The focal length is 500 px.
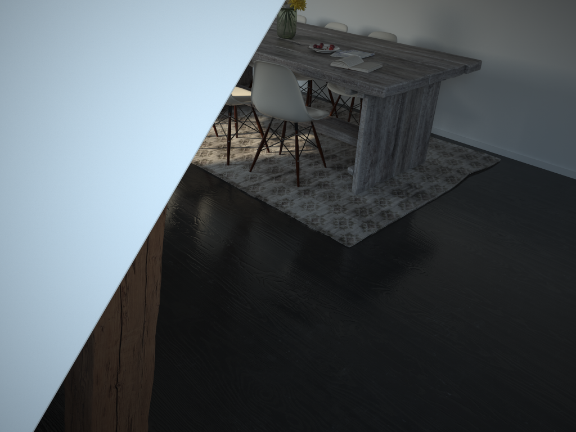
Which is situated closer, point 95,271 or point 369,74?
point 95,271

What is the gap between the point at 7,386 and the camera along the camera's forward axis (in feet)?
0.89

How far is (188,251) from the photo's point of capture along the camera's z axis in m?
2.59

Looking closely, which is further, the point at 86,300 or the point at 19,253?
the point at 86,300

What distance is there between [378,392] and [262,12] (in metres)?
1.78

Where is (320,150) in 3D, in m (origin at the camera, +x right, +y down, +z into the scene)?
(0.23, -0.46, 3.51)

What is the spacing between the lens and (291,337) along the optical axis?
2085 mm

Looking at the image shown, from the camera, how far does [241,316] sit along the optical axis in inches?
85.8

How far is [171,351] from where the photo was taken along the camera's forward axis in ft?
6.51

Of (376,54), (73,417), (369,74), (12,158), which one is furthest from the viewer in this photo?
(376,54)

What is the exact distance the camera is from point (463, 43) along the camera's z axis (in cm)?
392

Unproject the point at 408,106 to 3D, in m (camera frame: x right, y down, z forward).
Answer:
(0.79, -0.72, 3.27)

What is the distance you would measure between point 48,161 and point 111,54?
60 mm

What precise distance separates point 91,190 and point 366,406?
1.73 metres

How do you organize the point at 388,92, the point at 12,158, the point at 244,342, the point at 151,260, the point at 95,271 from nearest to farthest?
the point at 12,158, the point at 95,271, the point at 151,260, the point at 244,342, the point at 388,92

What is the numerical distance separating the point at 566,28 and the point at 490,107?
0.75 metres

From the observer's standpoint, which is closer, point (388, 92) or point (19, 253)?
point (19, 253)

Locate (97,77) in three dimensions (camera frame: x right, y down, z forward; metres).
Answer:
(-0.09, -0.07, 0.24)

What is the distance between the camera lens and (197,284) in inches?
93.0

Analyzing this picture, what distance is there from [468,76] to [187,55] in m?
4.12

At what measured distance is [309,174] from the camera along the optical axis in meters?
3.47

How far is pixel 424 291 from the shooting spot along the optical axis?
2.40 m
